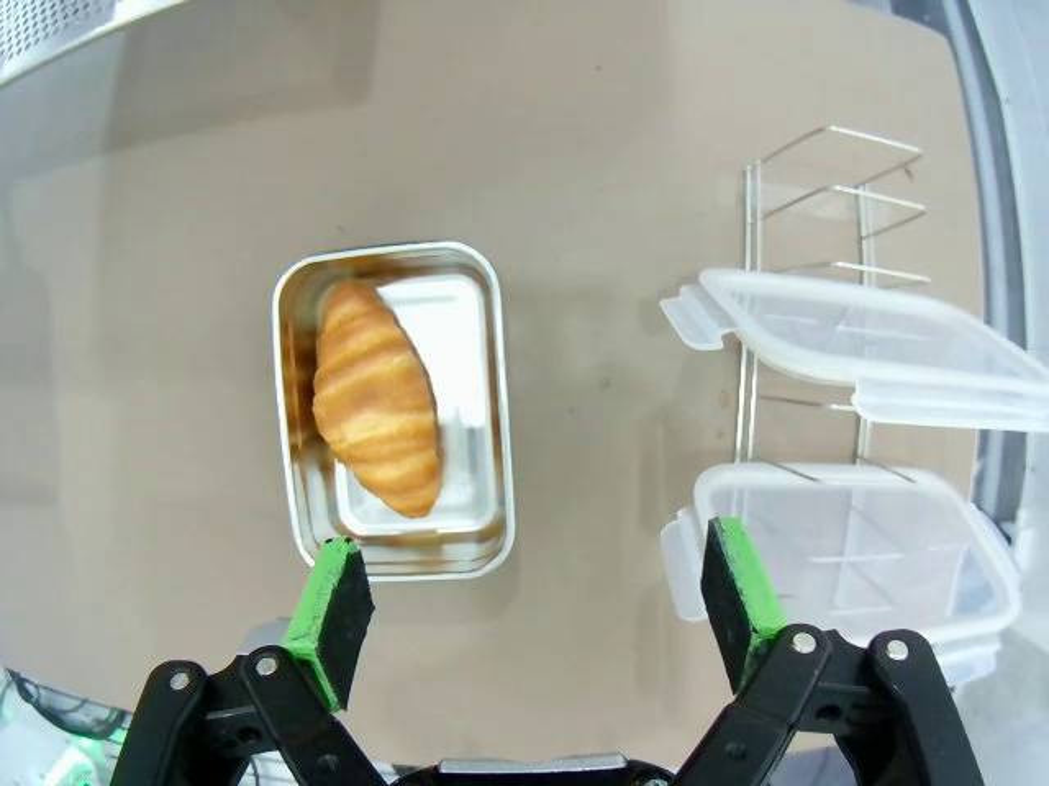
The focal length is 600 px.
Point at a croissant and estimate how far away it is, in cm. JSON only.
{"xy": [372, 393], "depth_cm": 32.3}
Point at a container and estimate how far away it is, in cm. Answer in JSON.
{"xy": [438, 287], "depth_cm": 36.3}
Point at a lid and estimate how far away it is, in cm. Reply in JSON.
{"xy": [935, 351], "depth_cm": 24.8}
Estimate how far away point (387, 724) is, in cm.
39.6
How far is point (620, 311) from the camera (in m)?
0.36
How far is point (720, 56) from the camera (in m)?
0.35
